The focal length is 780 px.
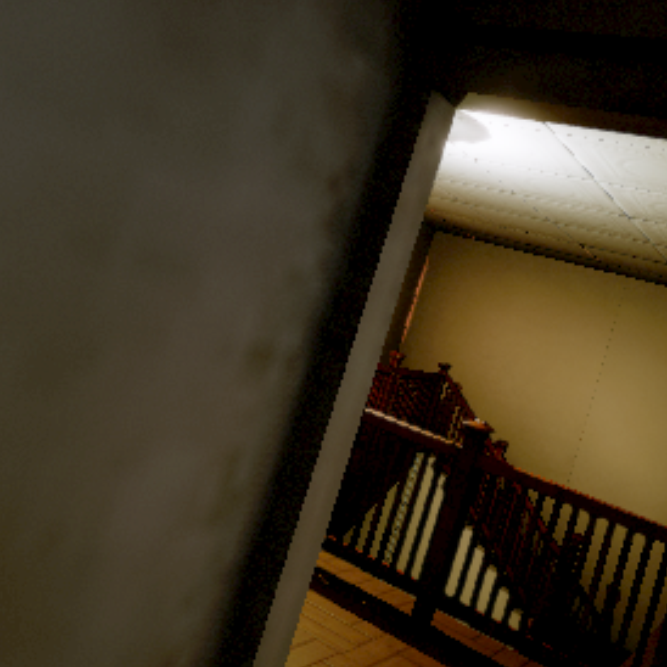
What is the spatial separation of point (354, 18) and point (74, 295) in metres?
0.89

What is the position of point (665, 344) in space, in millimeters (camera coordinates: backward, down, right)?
(-9310, 118, 4123)

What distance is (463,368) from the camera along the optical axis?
10777mm

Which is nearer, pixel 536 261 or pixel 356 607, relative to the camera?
pixel 356 607

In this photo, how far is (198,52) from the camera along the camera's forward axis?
1.43 m

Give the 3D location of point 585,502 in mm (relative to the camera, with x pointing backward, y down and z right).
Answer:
(-3796, 816, 1243)

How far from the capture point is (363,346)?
79.9 inches

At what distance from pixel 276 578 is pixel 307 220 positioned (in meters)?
0.90

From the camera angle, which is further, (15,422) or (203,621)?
(203,621)

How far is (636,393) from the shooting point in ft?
31.0

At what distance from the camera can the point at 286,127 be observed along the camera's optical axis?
65.7 inches

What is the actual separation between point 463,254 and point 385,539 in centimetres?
714

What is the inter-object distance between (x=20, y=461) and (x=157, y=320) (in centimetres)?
34

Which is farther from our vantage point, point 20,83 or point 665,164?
point 665,164

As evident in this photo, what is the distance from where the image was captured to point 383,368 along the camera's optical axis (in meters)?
8.20

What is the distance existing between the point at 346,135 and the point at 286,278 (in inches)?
14.8

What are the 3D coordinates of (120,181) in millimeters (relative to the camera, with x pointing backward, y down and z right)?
(-1383, -271, -365)

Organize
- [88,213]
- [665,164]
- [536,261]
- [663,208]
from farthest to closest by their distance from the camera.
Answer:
[536,261] → [663,208] → [665,164] → [88,213]

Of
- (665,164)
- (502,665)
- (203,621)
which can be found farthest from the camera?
(665,164)

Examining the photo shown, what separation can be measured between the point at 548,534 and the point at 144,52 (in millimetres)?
3272

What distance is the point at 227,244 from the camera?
1.63 metres

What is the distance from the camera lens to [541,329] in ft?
33.5

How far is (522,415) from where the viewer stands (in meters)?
10.2
